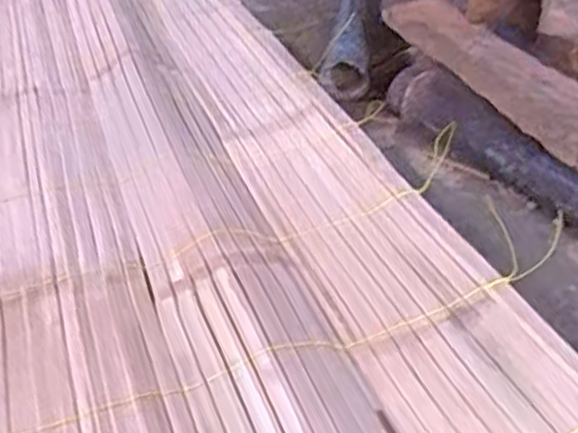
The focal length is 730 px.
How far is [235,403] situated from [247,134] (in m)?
0.50

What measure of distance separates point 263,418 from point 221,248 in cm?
22.0

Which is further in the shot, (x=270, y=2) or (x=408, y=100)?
(x=270, y=2)

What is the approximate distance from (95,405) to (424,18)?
2.429ft

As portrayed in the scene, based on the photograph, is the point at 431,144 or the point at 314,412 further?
the point at 431,144

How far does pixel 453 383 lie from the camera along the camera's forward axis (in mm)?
673

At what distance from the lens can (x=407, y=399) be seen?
0.67 m

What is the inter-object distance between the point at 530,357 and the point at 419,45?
550 millimetres

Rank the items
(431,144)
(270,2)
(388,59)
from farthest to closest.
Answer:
(270,2)
(388,59)
(431,144)

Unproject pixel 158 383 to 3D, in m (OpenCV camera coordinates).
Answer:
(-0.120, 0.154, 0.681)

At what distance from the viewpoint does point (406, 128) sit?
3.403 ft

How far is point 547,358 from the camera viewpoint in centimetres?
68.4

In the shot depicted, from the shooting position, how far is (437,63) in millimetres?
1039

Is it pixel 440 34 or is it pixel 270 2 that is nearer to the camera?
pixel 440 34

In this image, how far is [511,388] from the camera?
66.1 centimetres

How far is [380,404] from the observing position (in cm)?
66.6

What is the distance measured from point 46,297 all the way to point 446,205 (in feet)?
1.68

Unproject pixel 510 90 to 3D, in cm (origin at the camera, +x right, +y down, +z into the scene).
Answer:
(28.8, -16.4, 93.9)

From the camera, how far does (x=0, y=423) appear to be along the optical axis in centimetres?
62.7

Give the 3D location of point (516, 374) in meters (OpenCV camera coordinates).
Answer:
(0.210, 0.146, 0.672)

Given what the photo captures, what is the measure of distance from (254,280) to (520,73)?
0.47 meters

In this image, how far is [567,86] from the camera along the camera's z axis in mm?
933

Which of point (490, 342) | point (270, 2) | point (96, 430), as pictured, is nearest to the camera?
point (96, 430)
